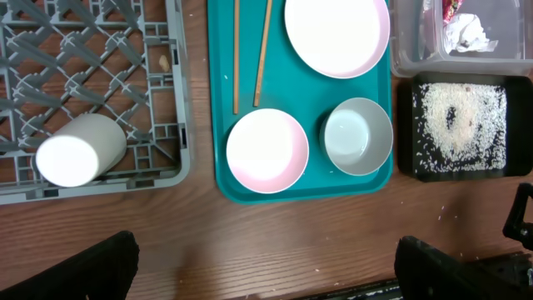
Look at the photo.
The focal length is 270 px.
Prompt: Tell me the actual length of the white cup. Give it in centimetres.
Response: Roughly 10.0 cm at its longest.

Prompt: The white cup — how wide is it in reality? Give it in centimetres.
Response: Something like 6.4 cm.

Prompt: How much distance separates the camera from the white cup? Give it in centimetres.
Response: I'd say 27.1 cm.

